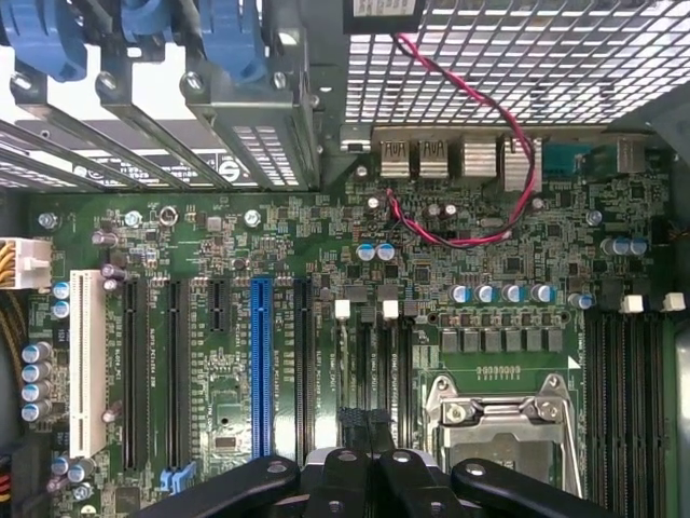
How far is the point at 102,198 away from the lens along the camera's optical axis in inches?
8.31

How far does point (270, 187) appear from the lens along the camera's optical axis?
205 millimetres

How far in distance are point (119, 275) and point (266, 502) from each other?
15.6cm

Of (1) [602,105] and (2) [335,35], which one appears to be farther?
(1) [602,105]

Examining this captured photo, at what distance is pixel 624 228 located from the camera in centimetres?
21.7

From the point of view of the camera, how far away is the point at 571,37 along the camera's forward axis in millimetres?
110

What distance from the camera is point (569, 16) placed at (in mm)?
100

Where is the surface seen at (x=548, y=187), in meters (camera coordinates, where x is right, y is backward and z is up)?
(0.105, -0.216, 0.039)

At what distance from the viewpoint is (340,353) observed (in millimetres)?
211

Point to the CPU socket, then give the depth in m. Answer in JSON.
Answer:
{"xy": [501, 416], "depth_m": 0.206}

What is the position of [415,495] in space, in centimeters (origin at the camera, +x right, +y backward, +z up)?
(1.4, -8.2, -4.5)

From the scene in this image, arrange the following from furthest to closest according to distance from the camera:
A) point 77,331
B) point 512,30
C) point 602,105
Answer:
point 77,331 > point 602,105 > point 512,30

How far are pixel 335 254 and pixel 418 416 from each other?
0.298 ft

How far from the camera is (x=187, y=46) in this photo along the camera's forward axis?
0.101 metres

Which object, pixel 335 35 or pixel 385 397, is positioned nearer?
pixel 335 35

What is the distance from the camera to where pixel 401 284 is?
8.41 inches

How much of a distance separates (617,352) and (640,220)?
69 millimetres

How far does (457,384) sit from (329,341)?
0.068 m
